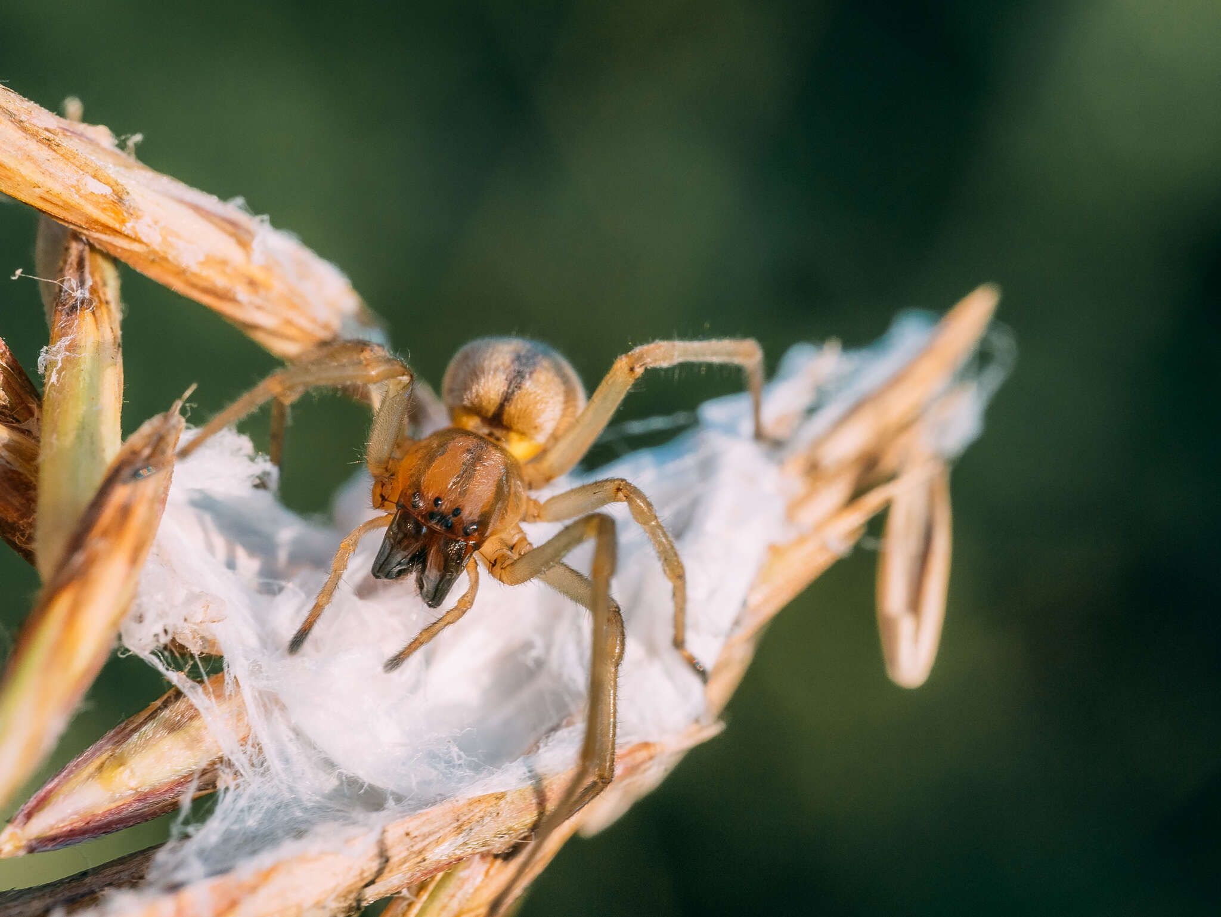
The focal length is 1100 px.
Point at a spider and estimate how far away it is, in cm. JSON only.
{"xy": [492, 493], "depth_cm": 2.9}
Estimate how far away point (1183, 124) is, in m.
0.038
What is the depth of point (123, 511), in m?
0.016
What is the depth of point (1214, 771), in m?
0.033
